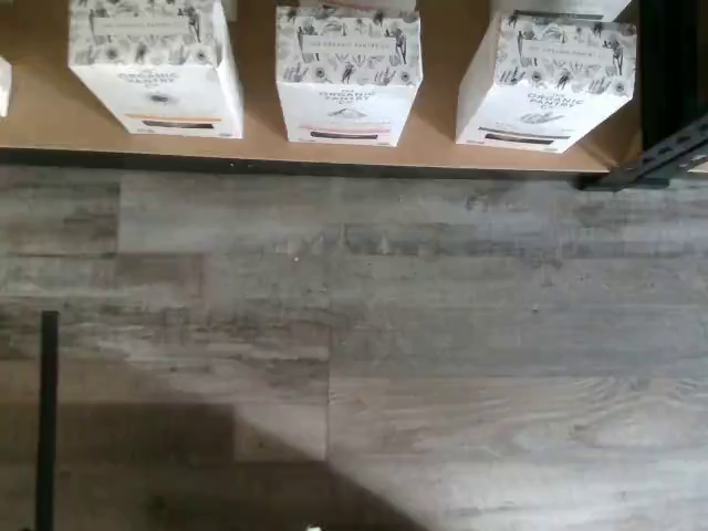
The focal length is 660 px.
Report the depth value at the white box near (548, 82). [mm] about 560 mm
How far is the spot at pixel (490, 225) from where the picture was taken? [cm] about 80.7 cm
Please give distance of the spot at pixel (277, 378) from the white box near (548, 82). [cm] about 43.3 cm
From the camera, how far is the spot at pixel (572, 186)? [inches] about 32.2 in
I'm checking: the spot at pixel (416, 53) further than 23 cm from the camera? yes
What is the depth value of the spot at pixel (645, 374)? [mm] about 799 mm
